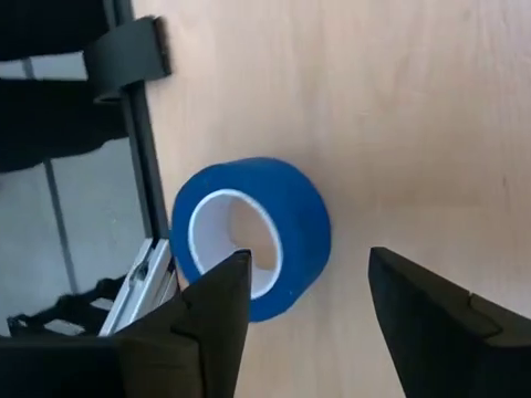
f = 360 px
1. If the camera image were accidentally flipped horizontally twice, which side of the gripper would the black frame rail seen at [135, 166] be on, right or left?
Left.
2. If the black frame rail seen at [135, 166] were pushed straight away from the blue tape roll seen at [252, 237], which way would it move from the camera's view, left or right?
Left.
